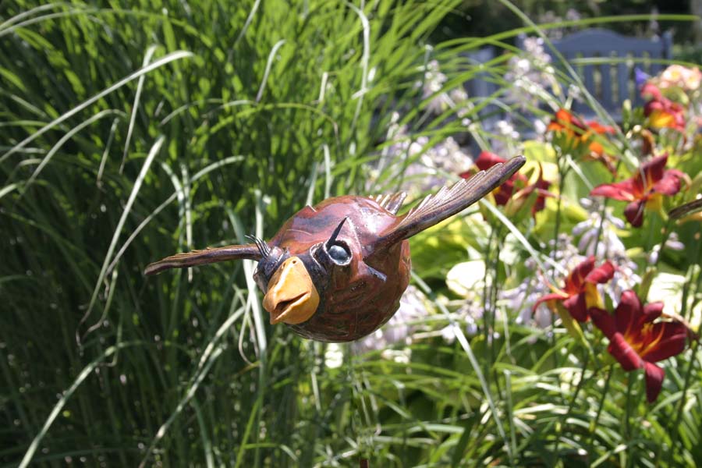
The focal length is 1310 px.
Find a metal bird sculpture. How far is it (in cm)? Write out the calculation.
Location: (345, 256)
Opposite edges: (145, 271), (522, 162)
Apparent span = sqrt((522 - 145)^2 + (271 - 162)^2) = 392 px
Real span: about 35.9 cm
Distance from the camera = focal length * real span / apparent span = 1310 * 35.9 / 392 = 120.0 cm
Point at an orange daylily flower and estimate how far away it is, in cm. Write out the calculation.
Location: (583, 134)
Opposite edges: (555, 115), (613, 162)
Apparent span = sqrt((613 - 555)^2 + (162 - 115)^2) = 75 px
Real span: about 10.8 cm
Distance from the camera = focal length * real span / apparent span = 1310 * 10.8 / 75 = 188.6 cm
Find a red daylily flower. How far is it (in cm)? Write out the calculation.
Location: (640, 338)
Opposite edges: (617, 305), (664, 374)
Apparent span = sqrt((664 - 617)^2 + (374 - 305)^2) = 83 px
Real span: about 10.5 cm
Distance from the camera = focal length * real span / apparent span = 1310 * 10.5 / 83 = 165.7 cm
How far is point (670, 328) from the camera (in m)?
1.649
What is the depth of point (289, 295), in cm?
112.3
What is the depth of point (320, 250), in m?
1.171
